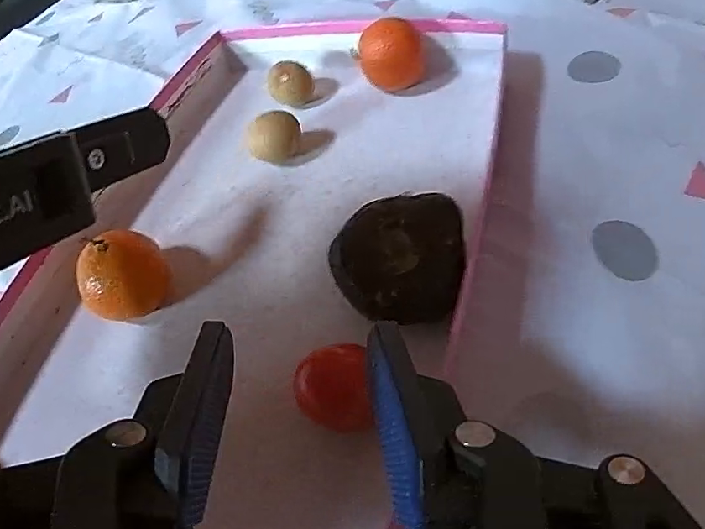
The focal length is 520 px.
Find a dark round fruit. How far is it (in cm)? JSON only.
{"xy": [395, 261], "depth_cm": 16.8}
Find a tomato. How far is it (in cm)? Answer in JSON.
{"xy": [331, 379], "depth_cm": 14.8}
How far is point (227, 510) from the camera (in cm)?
14.6
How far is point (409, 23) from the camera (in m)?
0.253
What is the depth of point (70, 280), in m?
0.237
